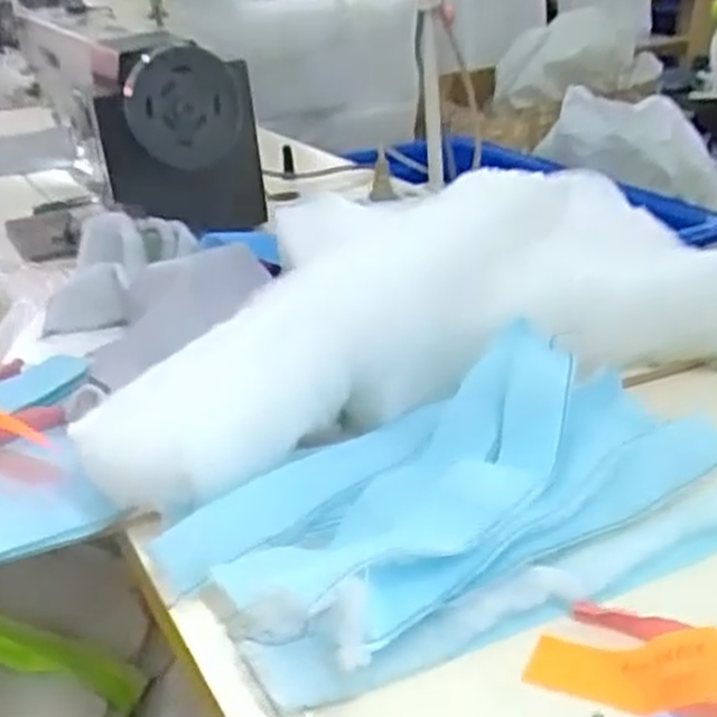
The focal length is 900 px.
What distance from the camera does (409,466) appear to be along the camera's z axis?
1.816 feet

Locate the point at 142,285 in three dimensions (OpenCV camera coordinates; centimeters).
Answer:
(-18.9, -6.4, 80.4)

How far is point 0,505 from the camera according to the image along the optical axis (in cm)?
56.5

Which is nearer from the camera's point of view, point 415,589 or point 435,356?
point 415,589

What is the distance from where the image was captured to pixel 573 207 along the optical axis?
0.68 m

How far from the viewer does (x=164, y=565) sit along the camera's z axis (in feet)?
1.65

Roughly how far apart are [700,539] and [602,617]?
3.79 inches

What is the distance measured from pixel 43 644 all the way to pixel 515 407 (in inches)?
15.33

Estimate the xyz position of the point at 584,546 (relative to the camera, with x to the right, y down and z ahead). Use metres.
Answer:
(0.126, 0.105, 0.495)

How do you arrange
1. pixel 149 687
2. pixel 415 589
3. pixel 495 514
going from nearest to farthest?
pixel 415 589 < pixel 495 514 < pixel 149 687

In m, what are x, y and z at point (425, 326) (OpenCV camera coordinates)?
(0.045, -0.021, 0.615)

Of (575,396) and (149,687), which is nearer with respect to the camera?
(575,396)

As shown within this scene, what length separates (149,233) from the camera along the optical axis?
86.8 centimetres

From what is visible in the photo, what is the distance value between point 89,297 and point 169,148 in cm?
20.8

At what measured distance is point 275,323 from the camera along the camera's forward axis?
0.60m

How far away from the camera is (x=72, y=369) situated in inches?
28.05

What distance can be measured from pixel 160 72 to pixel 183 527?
1.815 feet

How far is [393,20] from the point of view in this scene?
1903 mm

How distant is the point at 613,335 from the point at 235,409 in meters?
0.28

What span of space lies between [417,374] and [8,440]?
280 millimetres

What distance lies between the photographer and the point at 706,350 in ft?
2.21

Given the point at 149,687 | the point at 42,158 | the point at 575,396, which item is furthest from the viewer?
the point at 42,158

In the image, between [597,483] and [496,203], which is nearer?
[597,483]
